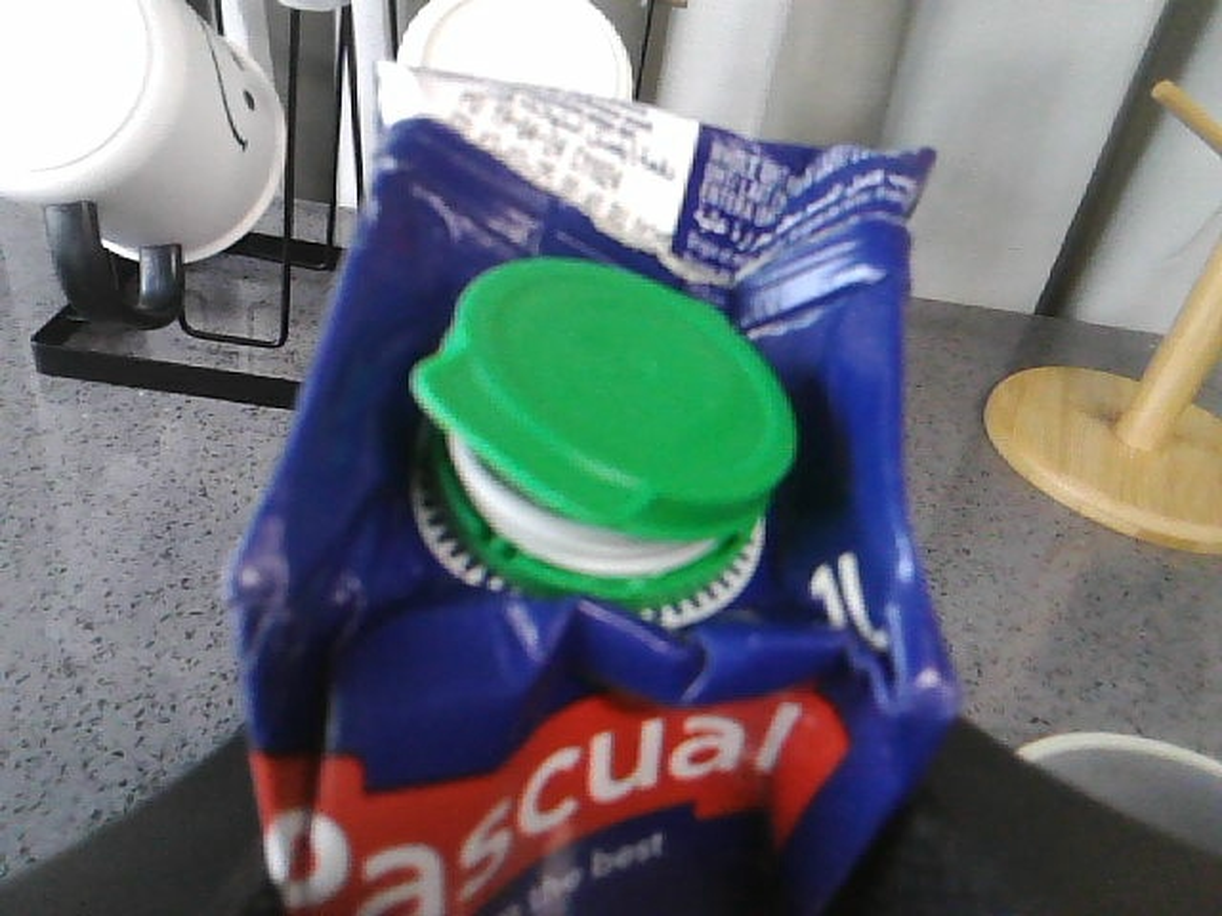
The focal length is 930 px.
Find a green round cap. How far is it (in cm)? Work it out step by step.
Pixel: (600, 386)
Edges: (454, 319), (777, 481)
Size in the image = √((777 - 454)² + (481 - 319)²) = 361 px
Physical size ≈ 2.7 cm
Depth = focal length · physical size / size in the image = 930 · 2.7 / 361 = 7.0 cm
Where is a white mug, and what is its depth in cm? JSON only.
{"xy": [142, 115], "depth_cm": 28.3}
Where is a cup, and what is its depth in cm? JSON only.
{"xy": [1159, 783], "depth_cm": 22.3}
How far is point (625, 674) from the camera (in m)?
0.064
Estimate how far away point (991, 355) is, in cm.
52.6
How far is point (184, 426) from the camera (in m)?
0.378
